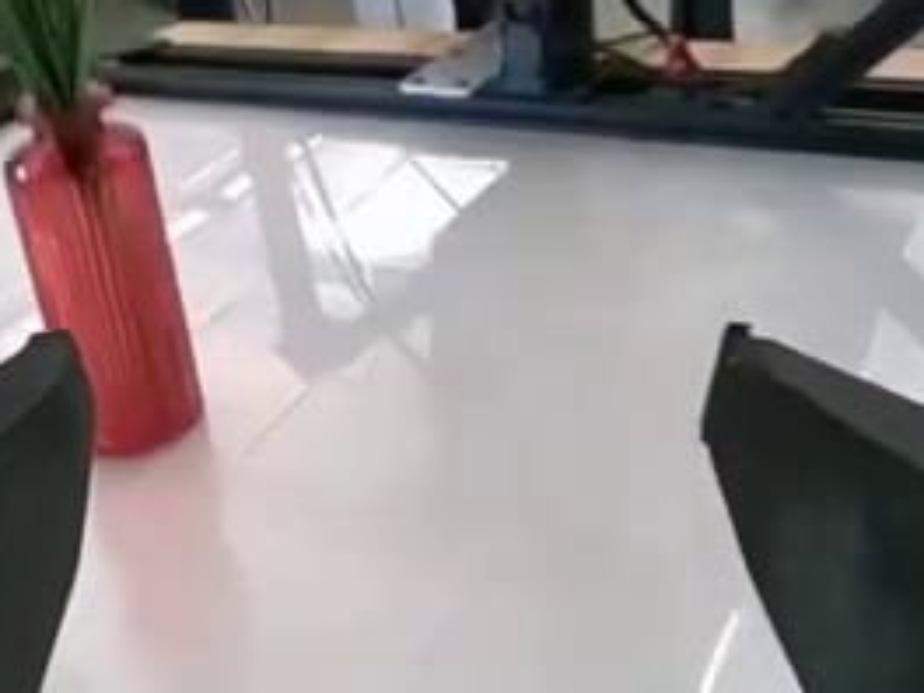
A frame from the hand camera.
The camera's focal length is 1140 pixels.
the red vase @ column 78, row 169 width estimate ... 4.8 centimetres.
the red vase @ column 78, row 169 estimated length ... 12.6 centimetres.
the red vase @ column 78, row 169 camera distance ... 38.4 centimetres.
